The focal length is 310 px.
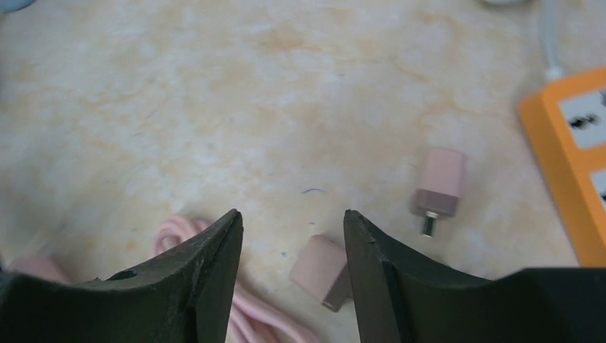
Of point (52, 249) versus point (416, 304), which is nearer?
point (416, 304)

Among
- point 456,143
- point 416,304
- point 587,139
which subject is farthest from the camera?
point 456,143

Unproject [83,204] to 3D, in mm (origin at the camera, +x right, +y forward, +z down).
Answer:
(-224, 312, 31)

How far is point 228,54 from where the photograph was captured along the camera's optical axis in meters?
0.310

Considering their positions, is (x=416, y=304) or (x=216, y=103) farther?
(x=216, y=103)

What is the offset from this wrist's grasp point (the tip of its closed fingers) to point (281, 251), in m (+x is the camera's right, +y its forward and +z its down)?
(-0.015, 0.113, 0.046)

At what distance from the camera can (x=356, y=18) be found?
289 millimetres

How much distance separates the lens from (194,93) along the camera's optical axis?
30.9cm

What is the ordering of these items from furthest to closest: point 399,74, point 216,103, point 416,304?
1. point 216,103
2. point 399,74
3. point 416,304

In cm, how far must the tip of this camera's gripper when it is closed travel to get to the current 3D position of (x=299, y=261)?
9.5

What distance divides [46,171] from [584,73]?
483 millimetres

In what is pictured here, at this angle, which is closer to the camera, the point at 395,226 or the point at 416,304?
the point at 416,304

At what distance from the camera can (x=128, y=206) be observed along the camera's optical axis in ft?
0.987

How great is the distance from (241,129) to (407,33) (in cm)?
17.4

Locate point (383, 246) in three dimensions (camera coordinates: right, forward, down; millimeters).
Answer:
(25, 97, 23)

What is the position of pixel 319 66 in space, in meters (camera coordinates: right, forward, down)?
(0.015, 0.287, -0.100)

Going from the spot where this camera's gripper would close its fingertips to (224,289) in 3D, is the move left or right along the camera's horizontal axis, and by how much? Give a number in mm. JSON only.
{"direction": "left", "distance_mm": 25}

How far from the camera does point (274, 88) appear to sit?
0.958ft

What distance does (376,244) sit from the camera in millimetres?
99

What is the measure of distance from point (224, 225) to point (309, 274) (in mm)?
128

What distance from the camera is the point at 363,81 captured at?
27.6 cm

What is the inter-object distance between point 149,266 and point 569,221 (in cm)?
26.3

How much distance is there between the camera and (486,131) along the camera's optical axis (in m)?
0.246

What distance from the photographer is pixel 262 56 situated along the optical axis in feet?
0.989

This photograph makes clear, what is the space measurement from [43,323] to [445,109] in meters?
0.275

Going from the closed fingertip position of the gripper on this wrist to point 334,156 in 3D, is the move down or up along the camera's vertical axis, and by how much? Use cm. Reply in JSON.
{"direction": "up", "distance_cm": 3.5}

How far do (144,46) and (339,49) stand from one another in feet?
0.701
